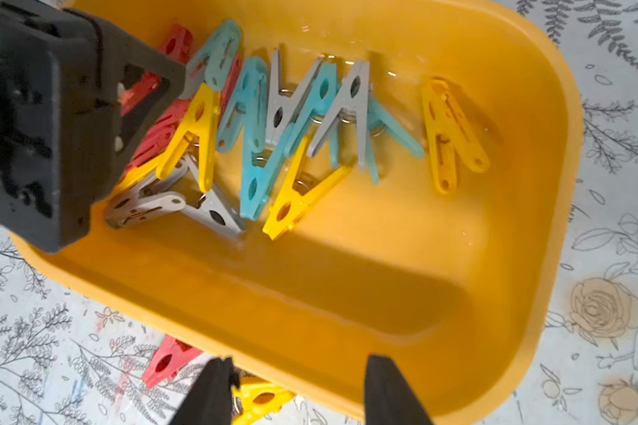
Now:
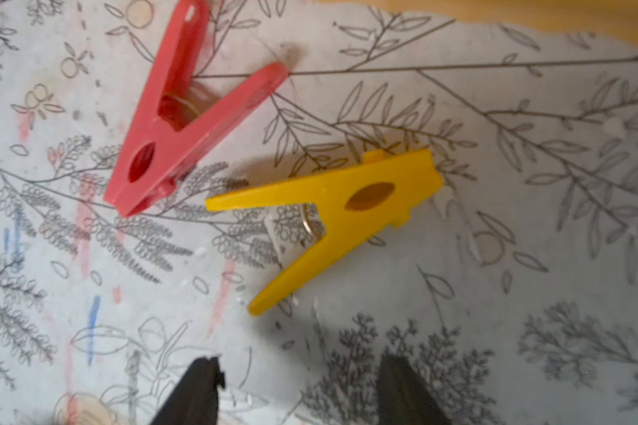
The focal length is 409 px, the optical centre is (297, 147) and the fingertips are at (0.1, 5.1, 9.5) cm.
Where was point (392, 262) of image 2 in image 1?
out of view
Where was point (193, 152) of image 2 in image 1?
[189, 361]
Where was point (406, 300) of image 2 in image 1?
out of view
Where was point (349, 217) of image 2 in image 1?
[255, 406]
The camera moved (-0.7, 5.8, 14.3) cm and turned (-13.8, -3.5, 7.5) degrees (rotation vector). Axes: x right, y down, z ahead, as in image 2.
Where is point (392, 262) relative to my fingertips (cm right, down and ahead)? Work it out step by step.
In image 1: out of view, so can't triangulate
Depth by eye ≈ 10.3 cm
Right of the camera ≈ 2.4 cm
Down from the camera ≈ 2.7 cm
Offset = (right, down, depth) - fingertips = (2.4, 2.7, 10.3) - (0.1, 5.1, 9.5) = (2.3, -2.4, 0.8) cm
Between the fingers? no
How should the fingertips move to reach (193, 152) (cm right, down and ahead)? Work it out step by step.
In image 1: (189, 361)
Lens distortion: small, but non-square pixels can throw off triangulation
Depth by eye ≈ 10.3 cm
Right of the camera = (x - centre x) × depth / focal length = (193 - 297) × 10.3 / 409 = -2.6 cm
Down from the camera = (y - centre y) × depth / focal length = (152 - 147) × 10.3 / 409 = 0.1 cm
Offset = (right, down, depth) - fingertips = (-2.6, 0.1, 10.3) - (0.1, 5.1, 9.5) = (-2.7, -5.0, 0.8) cm
Between the fingers? no
